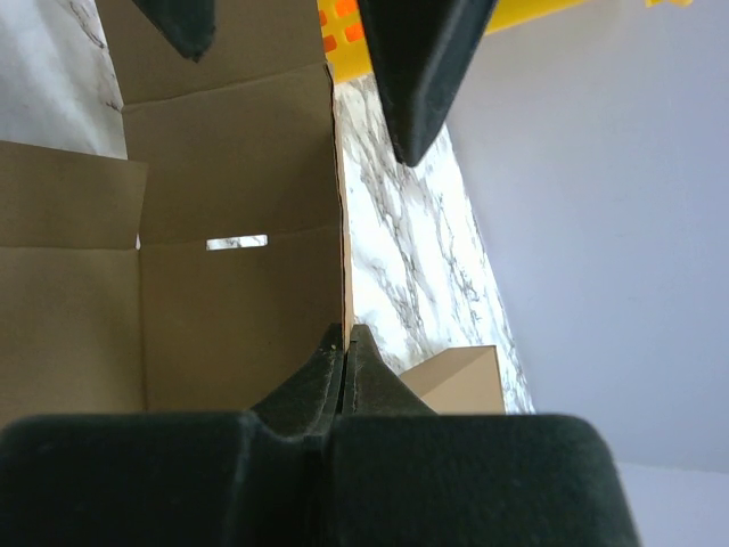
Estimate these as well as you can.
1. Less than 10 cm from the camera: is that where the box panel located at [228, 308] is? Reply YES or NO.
NO
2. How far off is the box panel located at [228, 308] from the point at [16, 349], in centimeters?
8 cm
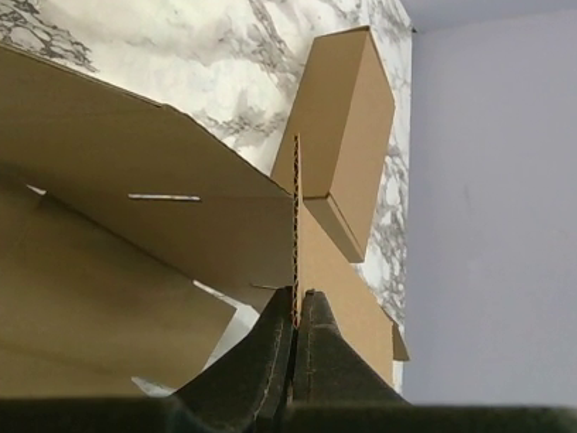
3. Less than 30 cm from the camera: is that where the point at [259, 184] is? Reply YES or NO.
YES
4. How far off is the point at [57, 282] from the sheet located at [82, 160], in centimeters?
8 cm
